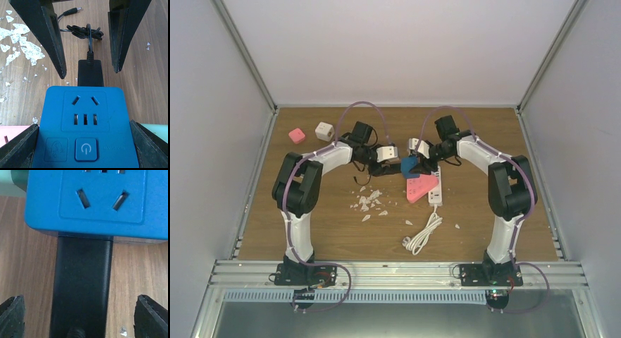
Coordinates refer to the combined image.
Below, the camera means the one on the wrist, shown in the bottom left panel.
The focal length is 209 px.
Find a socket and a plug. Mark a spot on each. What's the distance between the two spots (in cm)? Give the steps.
Socket: at (104, 185), depth ≈ 7.7 cm
Plug: at (80, 286), depth ≈ 9.4 cm
Gap in the image plane ≈ 4.2 cm
Depth gap = 9.4 − 7.7 = 1.7 cm
Total distance = √(gap in the image plane² + depth gap²) = √(4.2² + 1.7²) = 4.5 cm
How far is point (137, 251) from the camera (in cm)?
16.4
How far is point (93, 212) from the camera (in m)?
0.077
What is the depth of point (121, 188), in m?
0.076
